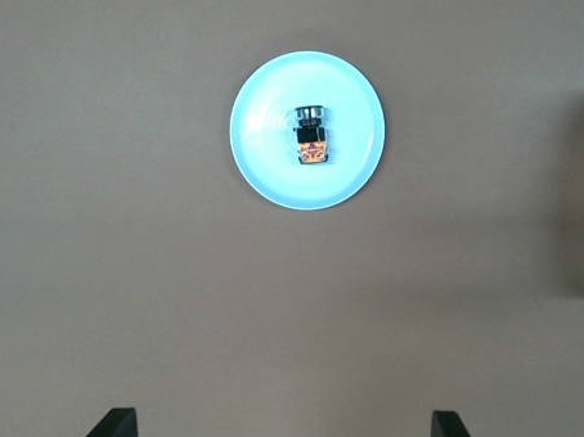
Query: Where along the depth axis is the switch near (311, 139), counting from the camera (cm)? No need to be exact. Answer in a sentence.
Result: The camera sees the switch near (311, 139) at a depth of 59cm.
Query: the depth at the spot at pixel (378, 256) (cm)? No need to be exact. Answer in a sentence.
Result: Seen from the camera, the spot at pixel (378, 256) lies at a depth of 63cm.
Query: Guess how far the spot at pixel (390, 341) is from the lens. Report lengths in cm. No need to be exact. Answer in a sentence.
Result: The photo places the spot at pixel (390, 341) at a depth of 64cm.
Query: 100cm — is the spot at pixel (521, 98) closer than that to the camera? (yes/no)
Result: Yes.
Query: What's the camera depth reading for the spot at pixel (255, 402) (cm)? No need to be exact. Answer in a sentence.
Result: The z-distance from the camera to the spot at pixel (255, 402) is 67cm.
